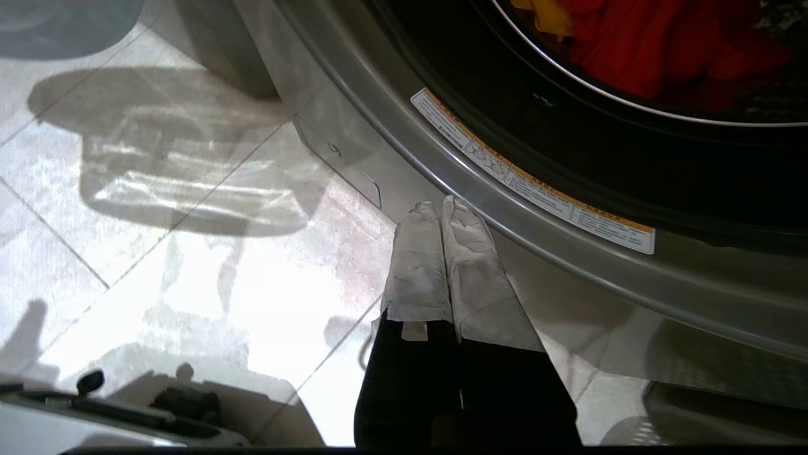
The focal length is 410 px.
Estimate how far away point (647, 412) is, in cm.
62.0
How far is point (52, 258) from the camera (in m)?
0.656
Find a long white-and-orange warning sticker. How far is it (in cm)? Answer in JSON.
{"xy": [529, 189], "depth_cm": 36.7}
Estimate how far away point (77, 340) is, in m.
0.627
